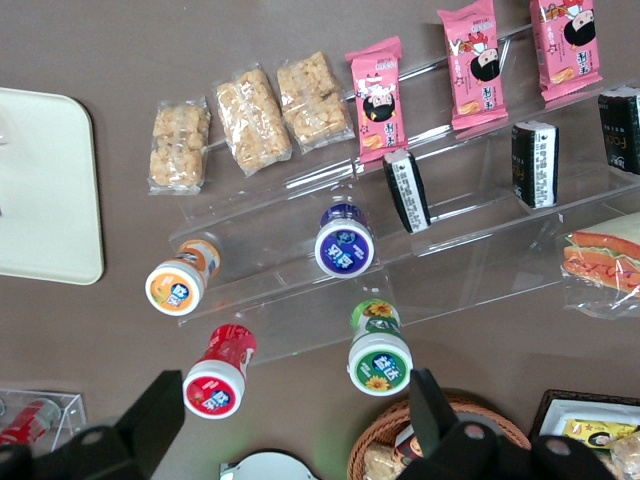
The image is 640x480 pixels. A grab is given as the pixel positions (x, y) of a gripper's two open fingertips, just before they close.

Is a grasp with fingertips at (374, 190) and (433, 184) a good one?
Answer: Yes

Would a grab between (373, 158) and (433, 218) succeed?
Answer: Yes

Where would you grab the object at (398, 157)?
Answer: [[380, 197], [429, 179]]

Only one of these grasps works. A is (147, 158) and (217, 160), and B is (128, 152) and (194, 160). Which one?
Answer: A

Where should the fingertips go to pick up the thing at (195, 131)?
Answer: [[149, 145], [216, 151]]

